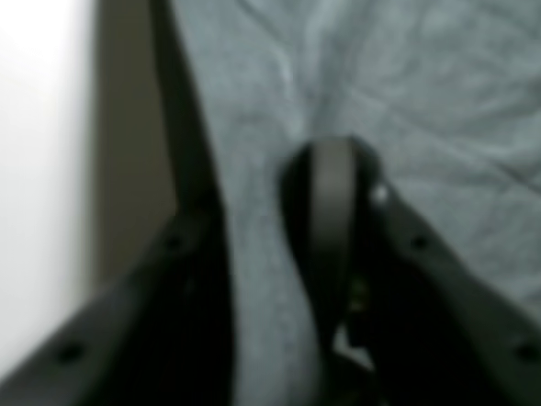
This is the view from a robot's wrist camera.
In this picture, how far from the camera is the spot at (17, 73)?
3.7 in
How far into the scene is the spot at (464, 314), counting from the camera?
2.7 in
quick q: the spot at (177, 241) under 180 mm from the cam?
yes
